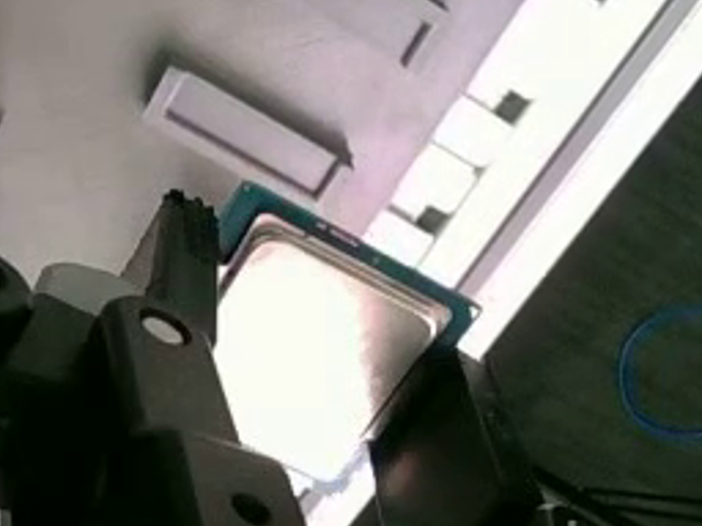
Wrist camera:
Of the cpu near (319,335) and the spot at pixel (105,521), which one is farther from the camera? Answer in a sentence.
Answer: The cpu near (319,335) is deeper.
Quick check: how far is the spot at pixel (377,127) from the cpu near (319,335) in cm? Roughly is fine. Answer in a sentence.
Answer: The distance is about 16 centimeters.
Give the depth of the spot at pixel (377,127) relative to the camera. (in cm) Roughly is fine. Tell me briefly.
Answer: About 32 centimeters from the camera.
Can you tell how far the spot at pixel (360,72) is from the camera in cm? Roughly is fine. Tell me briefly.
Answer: Estimated at 31 centimeters.
